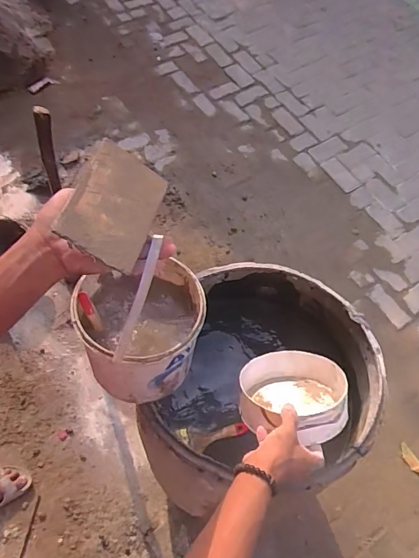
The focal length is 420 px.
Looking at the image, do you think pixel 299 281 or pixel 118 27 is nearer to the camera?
pixel 299 281

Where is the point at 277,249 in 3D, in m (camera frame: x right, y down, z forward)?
(0.286, -0.124, 1.734)

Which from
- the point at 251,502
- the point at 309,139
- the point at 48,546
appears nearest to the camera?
the point at 251,502

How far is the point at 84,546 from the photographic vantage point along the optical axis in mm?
1157

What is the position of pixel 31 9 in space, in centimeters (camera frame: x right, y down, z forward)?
(-88.0, -133.3, 205.2)

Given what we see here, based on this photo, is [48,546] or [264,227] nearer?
[48,546]

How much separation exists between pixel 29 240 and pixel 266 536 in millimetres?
1182

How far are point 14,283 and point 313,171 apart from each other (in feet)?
5.663

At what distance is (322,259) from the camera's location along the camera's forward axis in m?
1.731

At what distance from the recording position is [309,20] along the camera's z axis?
234.8 cm

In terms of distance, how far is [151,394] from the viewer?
65.4cm

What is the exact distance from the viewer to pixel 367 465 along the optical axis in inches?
53.90

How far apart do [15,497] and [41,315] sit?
0.582 metres

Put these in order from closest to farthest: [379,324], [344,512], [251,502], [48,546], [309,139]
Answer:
[251,502], [48,546], [344,512], [379,324], [309,139]

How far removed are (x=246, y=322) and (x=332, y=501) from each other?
2.405ft

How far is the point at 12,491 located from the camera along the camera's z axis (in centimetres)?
115.5

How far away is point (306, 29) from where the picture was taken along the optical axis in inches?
90.91

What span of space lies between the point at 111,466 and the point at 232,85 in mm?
1821

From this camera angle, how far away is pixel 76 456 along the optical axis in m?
1.283

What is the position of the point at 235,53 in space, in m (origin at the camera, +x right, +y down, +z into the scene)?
(0.134, -1.173, 2.161)

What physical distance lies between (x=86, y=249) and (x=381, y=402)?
0.602m

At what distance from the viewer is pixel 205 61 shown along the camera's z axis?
2.160 meters

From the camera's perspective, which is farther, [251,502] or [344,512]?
[344,512]
